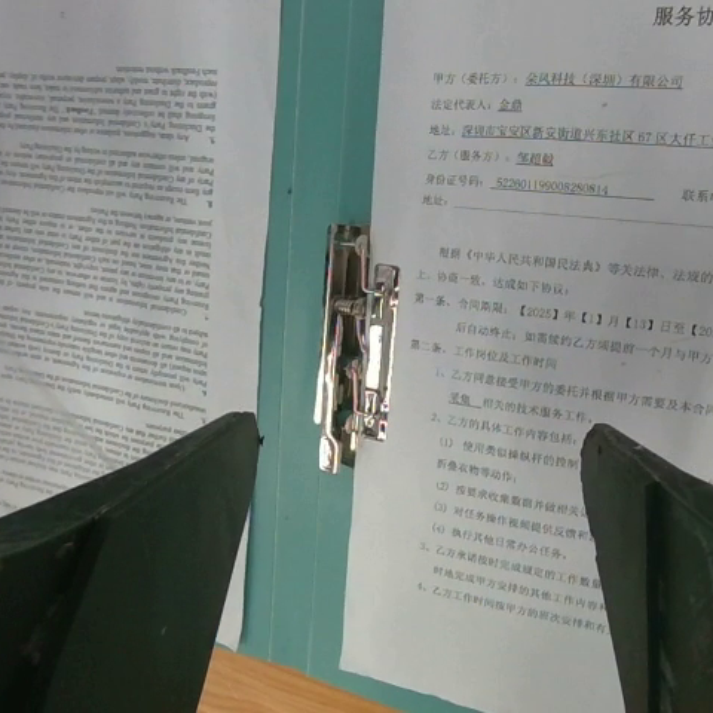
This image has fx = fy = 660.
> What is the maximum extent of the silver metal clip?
3.8 inches.
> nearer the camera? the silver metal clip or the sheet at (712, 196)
That would be the sheet.
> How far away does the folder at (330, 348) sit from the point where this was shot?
The camera is 10.3 inches from the folder at (330, 348).
